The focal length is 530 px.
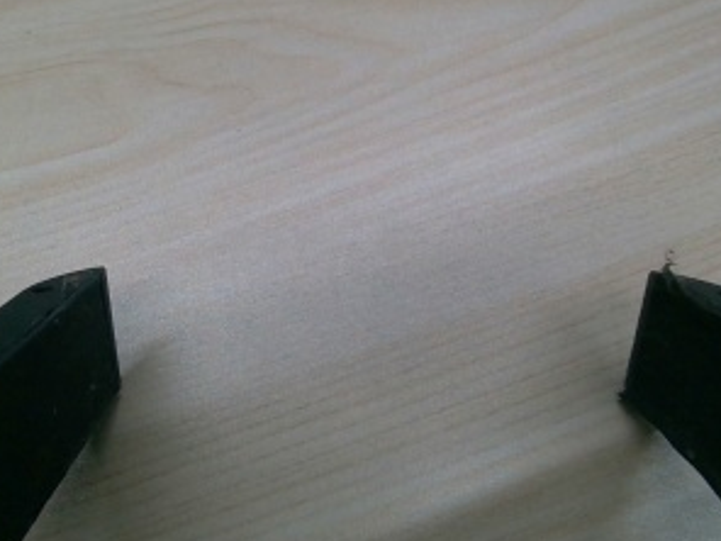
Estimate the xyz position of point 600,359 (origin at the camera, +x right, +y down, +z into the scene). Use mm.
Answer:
(45, 17, 102)

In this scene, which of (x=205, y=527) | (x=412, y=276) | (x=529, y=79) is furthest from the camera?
(x=529, y=79)

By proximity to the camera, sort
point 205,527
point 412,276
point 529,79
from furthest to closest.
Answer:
1. point 529,79
2. point 412,276
3. point 205,527

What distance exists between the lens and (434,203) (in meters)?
0.116

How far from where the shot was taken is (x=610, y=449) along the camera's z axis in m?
0.095

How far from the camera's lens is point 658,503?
3.62 inches

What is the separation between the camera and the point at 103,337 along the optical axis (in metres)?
0.080

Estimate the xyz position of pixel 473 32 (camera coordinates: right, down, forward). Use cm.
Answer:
(2.9, -6.2, 13.9)

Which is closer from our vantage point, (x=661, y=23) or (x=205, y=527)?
(x=205, y=527)

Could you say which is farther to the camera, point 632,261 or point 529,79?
point 529,79

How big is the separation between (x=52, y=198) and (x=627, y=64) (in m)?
0.142

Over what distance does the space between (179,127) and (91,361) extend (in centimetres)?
6.6

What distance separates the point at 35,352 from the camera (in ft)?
0.211

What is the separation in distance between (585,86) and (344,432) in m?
0.101

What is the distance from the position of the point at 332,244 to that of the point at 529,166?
48 millimetres

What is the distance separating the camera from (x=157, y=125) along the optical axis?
0.400 feet

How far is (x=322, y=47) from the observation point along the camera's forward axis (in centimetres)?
13.5

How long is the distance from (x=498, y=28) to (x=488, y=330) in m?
0.084

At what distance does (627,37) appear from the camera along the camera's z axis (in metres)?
0.140

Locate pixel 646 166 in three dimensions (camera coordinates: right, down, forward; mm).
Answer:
(64, -23, 122)

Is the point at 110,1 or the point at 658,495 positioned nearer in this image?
the point at 658,495

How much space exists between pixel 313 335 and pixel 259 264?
0.74 inches

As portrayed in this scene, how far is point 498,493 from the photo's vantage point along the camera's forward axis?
0.091 m
